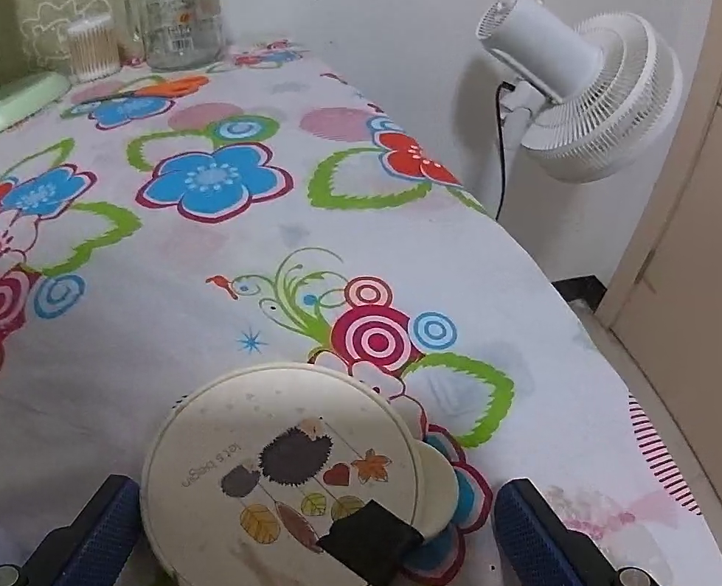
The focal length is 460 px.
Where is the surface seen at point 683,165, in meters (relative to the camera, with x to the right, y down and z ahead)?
(0.754, -0.326, 0.838)

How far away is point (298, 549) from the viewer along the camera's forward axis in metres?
0.091

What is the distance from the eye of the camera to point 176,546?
0.292ft

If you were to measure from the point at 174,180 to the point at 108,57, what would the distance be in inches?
13.45

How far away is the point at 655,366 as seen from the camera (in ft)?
3.412

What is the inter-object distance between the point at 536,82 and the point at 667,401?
94.8cm

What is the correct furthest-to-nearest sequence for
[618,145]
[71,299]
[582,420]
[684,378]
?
[684,378] > [618,145] > [71,299] > [582,420]

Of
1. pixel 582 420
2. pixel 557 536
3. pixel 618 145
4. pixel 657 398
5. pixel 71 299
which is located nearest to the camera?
pixel 557 536

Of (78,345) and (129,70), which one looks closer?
(78,345)

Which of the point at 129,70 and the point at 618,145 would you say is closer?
the point at 129,70

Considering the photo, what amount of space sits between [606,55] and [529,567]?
62.4cm

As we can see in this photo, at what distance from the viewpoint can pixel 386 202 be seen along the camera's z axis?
0.703 feet

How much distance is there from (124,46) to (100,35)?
0.047m

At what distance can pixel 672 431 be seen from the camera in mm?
966

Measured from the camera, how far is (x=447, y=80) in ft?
2.187

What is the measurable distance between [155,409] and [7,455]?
0.056m

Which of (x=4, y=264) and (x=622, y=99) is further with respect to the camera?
(x=622, y=99)

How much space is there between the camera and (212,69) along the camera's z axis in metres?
0.393

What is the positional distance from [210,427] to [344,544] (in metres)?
0.048

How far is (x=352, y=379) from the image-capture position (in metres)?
0.129

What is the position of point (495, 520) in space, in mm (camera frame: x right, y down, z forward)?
(37, 58, 105)

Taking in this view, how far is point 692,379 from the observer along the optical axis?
92.0 centimetres

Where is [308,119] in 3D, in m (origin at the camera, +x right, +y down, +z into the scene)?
(-0.033, -0.119, 0.291)
